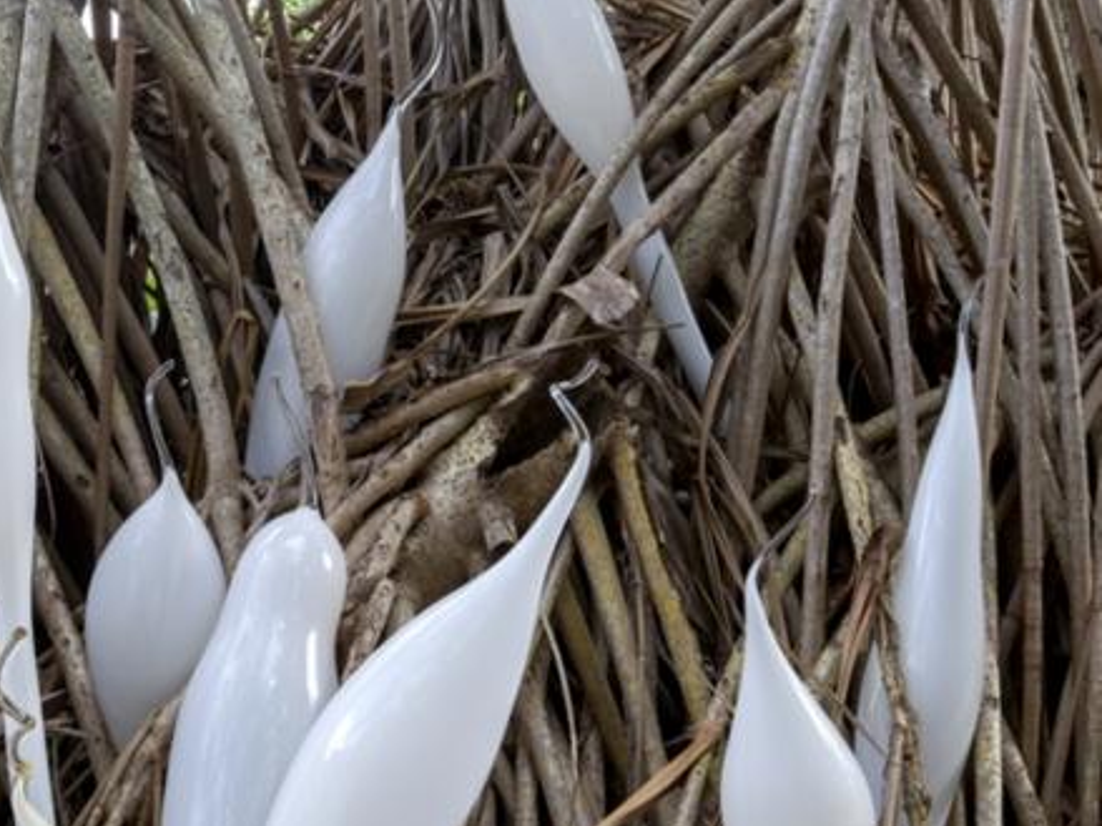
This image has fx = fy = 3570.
The 3D distance between the curved white glass petal at column 370, row 814 and the thin curved wire at column 11, row 706 comes to 0.36 m.
Measured from the camera, the closer of the curved white glass petal at column 370, row 814 and the surface at column 249, row 315 is the curved white glass petal at column 370, row 814.
The vector from the surface at column 302, row 272 to the surface at column 412, row 664 has a length of 0.95 m.
Comparing how far the surface at column 302, row 272 and the surface at column 412, row 664 are from the camera, the farther is the surface at column 302, row 272.
The z-distance from the camera to the thin curved wire at column 11, row 706 is 3.43 m.
The distance from the camera to the surface at column 463, row 726 is 3.49 m.
The Euclidean distance from the surface at column 463, row 726 to the surface at column 249, row 315 measures 1.15 m.
